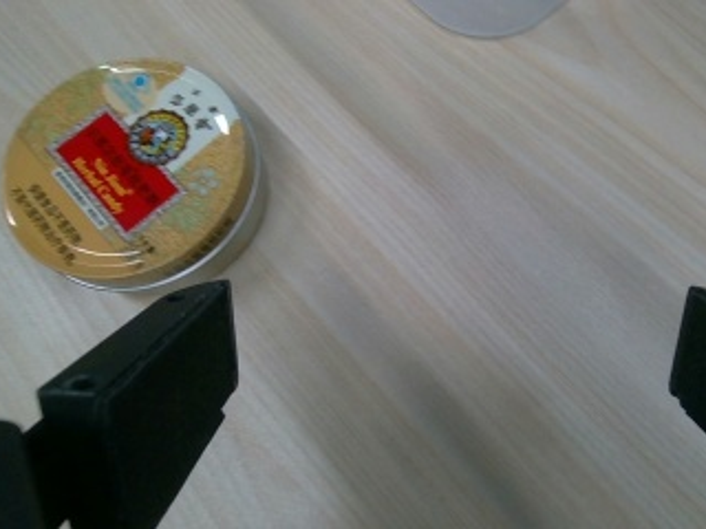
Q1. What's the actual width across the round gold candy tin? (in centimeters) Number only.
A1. 7.1

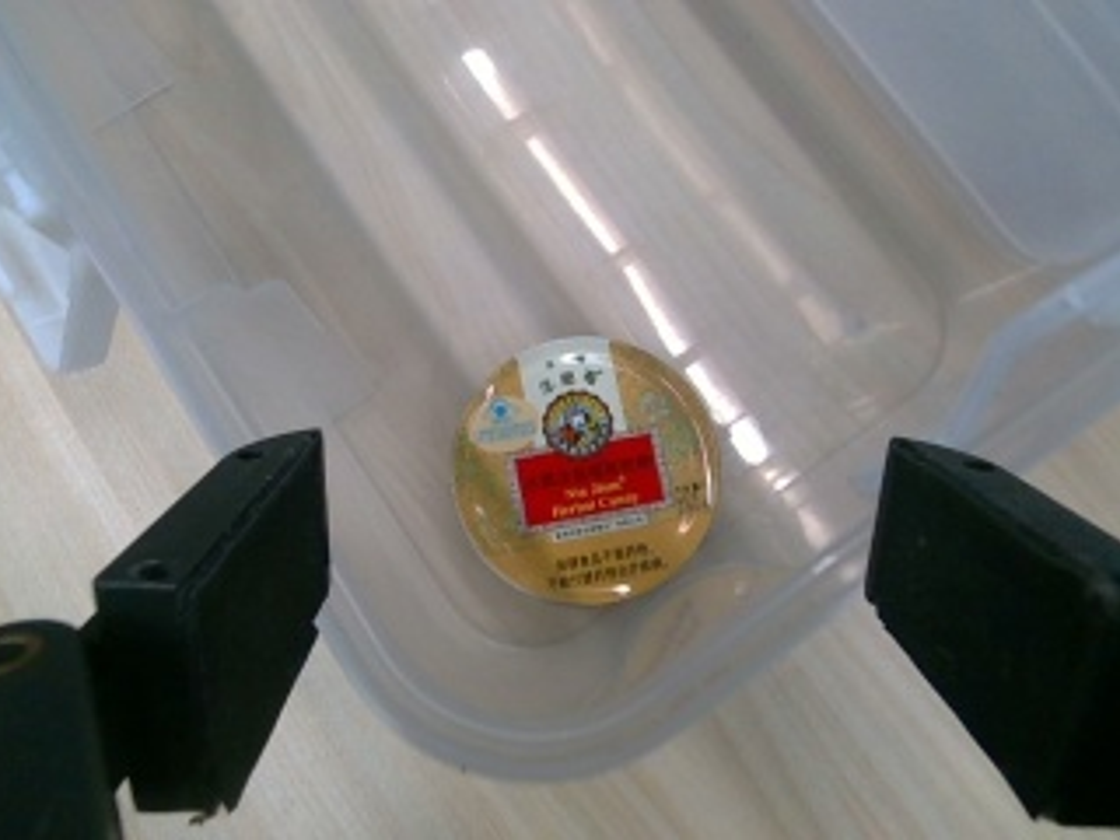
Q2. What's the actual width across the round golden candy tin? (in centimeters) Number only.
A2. 6.8

